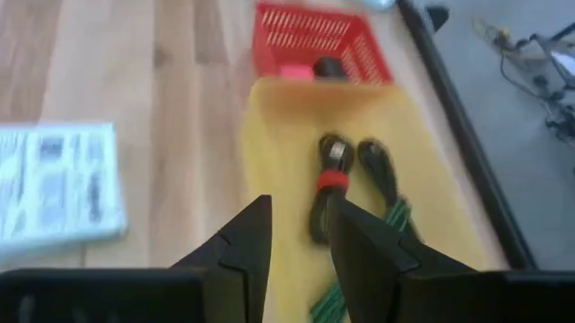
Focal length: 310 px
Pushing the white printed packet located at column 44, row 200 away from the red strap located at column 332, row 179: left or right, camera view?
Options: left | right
left
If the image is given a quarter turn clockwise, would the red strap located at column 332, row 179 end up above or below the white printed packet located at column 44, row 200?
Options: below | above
below
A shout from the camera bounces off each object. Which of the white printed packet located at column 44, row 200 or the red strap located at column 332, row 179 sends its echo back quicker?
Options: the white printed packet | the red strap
the white printed packet
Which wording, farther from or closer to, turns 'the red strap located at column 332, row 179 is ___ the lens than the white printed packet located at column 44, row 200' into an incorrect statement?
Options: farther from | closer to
closer to
